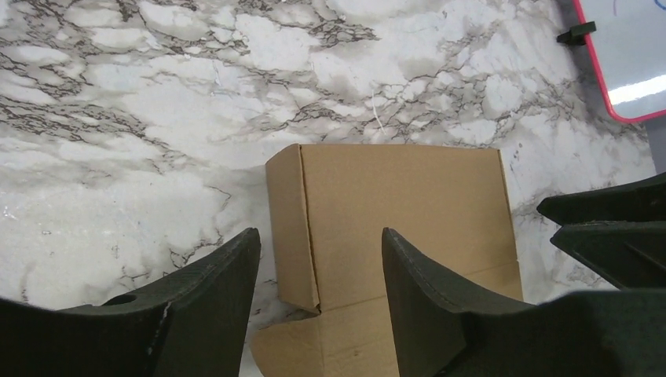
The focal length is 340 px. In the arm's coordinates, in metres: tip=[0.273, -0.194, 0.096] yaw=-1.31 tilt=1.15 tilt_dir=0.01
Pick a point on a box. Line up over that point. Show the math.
Box: pixel (348, 190)
Spot straight below the gripper: (259, 245)
Error right in the image ≈ 0.036 m
Error up in the image ≈ 0.030 m
Image right, in the arm's axes = (cos(yaw), sin(yaw)) = (cos(-1.31), sin(-1.31)) = (0.258, -0.966)
Image up, in the arm's axes = (-sin(yaw), cos(yaw)) = (0.966, 0.258)
Move = error right × image right + error up × image up = 0.036 × (0.258, -0.966) + 0.030 × (0.966, 0.258) = (0.038, -0.027) m
New position = tip + move = (0.273, -0.194) + (0.038, -0.027) = (0.311, -0.221) m
Distance to move = √(0.038² + (-0.027)²) = 0.047 m
Lined up already (within 0.02 m)? 0.047 ≥ 0.02, so no
